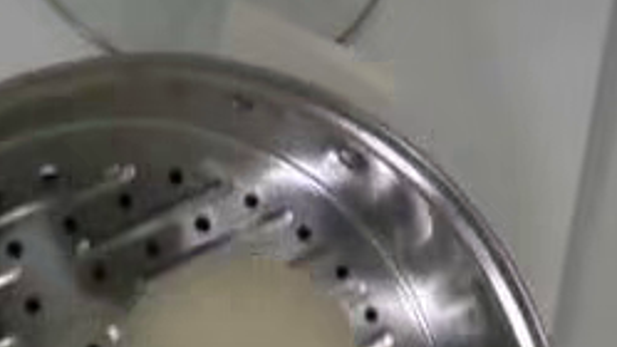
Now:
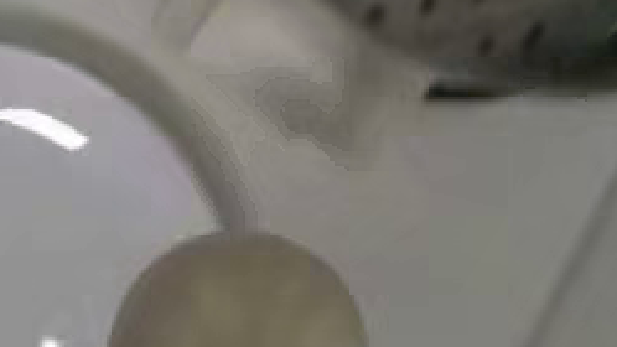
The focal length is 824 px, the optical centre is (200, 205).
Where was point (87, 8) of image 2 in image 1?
out of view
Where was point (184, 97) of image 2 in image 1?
out of view
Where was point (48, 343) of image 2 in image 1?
out of view
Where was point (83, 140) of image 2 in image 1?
out of view
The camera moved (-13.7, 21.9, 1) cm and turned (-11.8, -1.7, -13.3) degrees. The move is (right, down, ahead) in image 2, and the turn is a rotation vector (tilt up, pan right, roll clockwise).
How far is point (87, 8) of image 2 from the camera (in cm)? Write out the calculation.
In image 1: out of view, so can't triangulate
Depth by eye: about 45.4 cm
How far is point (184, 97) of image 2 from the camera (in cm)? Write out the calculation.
In image 1: out of view, so can't triangulate
Depth by eye: about 47.3 cm
